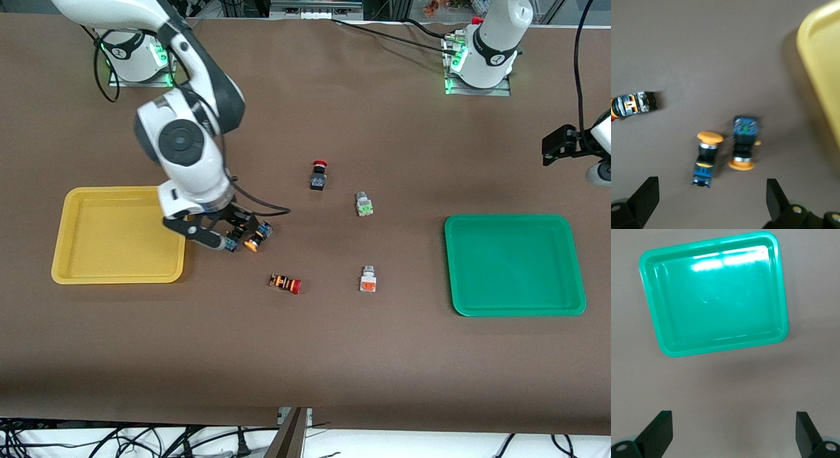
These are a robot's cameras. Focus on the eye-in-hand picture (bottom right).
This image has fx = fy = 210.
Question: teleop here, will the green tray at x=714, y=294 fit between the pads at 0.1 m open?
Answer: no

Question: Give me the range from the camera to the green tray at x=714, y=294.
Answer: It's 0.530 m away.

